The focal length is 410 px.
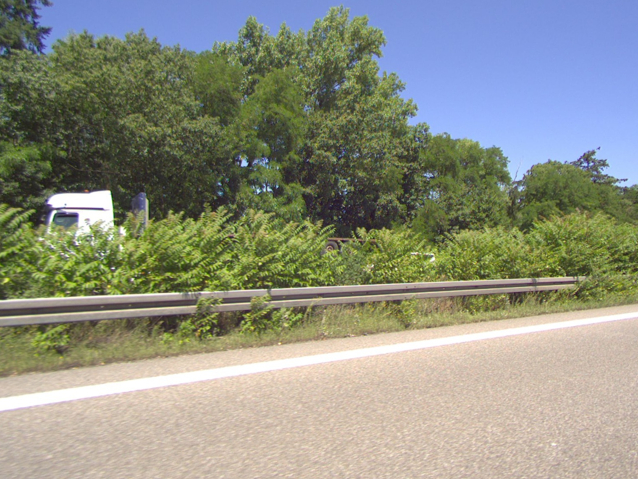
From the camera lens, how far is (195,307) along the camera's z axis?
582cm

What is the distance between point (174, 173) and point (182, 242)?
25.4 meters

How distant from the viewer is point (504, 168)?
186 feet

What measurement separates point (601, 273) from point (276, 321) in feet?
30.7

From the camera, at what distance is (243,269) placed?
6.76 metres

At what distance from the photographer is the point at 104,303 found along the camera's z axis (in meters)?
5.32

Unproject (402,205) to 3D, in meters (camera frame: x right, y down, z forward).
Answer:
(8.29, -3.26, 41.37)

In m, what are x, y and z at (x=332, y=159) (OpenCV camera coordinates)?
(1.11, -6.30, 33.99)

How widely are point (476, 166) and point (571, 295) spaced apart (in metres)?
53.5

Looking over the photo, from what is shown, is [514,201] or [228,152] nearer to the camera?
[228,152]

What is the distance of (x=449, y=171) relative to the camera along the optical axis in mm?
55963

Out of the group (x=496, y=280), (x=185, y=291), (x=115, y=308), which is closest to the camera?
(x=115, y=308)

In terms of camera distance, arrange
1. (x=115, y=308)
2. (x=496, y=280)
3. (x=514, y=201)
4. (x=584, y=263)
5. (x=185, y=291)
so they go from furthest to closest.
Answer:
(x=514, y=201) > (x=584, y=263) > (x=496, y=280) > (x=185, y=291) > (x=115, y=308)

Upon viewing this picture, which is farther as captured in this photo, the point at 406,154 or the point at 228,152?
the point at 406,154

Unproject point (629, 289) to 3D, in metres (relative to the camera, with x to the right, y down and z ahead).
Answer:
(8.85, 1.39, 11.97)

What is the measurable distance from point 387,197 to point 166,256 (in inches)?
1300

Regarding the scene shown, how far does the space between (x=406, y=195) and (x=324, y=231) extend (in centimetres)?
3693

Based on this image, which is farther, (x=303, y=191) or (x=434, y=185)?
(x=434, y=185)

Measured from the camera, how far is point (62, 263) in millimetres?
6562

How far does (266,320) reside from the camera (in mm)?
6416

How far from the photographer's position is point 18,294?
5.51 meters

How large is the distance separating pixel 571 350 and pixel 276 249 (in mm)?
4662

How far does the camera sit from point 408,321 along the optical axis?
756 cm
